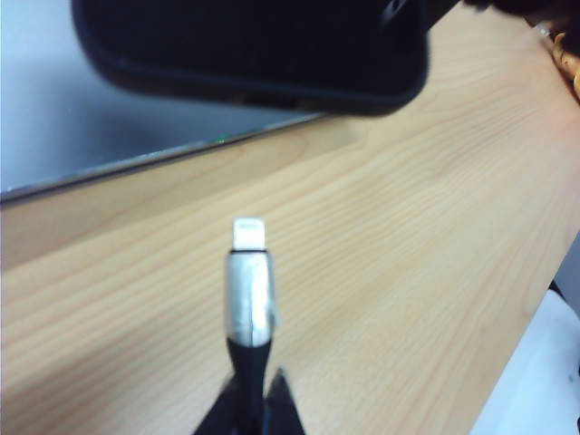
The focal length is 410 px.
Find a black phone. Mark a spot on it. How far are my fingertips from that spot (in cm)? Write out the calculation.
Where the fingertips would meet: at (257, 383), depth ≈ 9.5 cm
Black phone: at (349, 56), depth ≈ 9.6 cm
Forward = object depth - fingertip depth = 9.6 - 9.5 = 0.1 cm
Right of the fingertips ≈ 2.1 cm
Down from the fingertips ≈ -7.6 cm
Total distance = √(forward² + right² + down²) = √(0.1² + 2.1² + (-7.6)²) = 7.9 cm
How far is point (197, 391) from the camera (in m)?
0.16
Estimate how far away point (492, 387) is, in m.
0.27
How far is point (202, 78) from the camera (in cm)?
8.3
